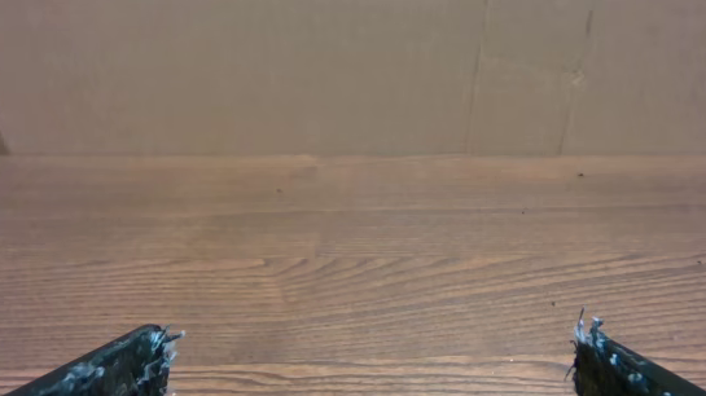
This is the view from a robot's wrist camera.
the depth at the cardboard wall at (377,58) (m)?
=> 0.563 m
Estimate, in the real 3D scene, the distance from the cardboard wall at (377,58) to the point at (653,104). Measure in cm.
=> 41.0 cm
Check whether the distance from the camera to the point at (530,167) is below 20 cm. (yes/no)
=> no
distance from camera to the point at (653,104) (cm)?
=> 58.7 cm
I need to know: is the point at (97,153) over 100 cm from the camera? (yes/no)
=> no
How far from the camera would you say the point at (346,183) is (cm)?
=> 54.2 cm
